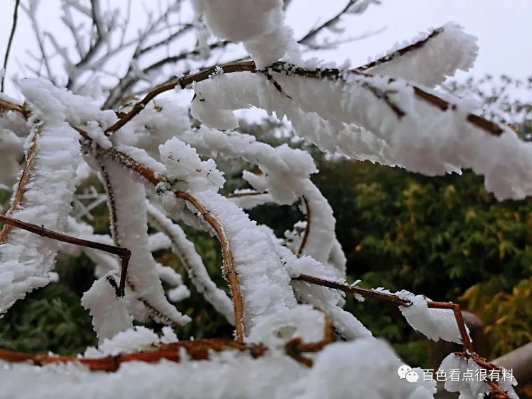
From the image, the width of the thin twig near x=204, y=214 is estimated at 0.5 cm.
